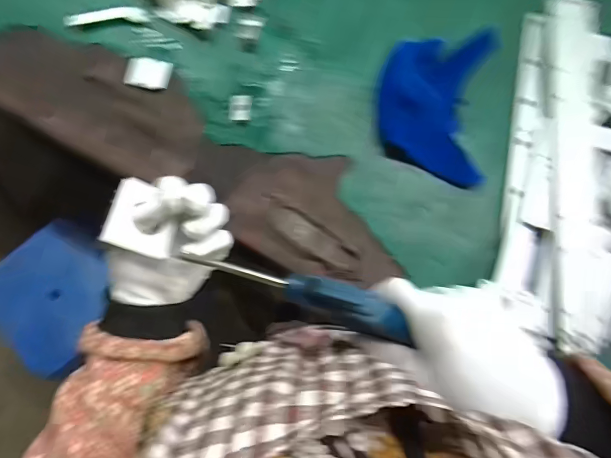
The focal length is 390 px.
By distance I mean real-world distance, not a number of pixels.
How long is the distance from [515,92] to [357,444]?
53.0 cm

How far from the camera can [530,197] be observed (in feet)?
1.643

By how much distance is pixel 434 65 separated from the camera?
1.745 ft

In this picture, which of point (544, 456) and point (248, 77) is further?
point (248, 77)

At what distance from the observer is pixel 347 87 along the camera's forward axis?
0.554 meters

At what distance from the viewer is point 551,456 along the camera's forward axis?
19.1 cm

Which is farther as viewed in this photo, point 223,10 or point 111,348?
point 223,10

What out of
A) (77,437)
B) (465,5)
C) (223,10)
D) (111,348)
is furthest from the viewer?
(465,5)

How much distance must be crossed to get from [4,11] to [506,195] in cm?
73.8

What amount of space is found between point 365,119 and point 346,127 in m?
0.028

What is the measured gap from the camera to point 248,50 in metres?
0.555

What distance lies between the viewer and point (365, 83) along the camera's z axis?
549 mm

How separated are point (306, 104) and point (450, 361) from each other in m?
0.422

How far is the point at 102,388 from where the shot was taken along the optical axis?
0.305 metres

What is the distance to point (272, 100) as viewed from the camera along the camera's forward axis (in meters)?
0.554

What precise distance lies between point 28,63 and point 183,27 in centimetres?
22.4

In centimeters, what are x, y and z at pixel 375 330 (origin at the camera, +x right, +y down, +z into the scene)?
(4.6, 6.7, 25.8)

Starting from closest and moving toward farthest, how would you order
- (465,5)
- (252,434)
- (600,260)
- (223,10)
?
(252,434) < (600,260) < (223,10) < (465,5)

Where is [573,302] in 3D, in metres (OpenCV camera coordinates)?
(0.335, 0.091, 0.490)

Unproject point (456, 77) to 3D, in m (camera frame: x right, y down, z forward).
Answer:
(0.203, -0.204, 0.528)

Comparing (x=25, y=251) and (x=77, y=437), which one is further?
(x=25, y=251)

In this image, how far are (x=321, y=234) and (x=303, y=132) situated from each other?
0.149m

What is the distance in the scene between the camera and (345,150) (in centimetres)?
54.0
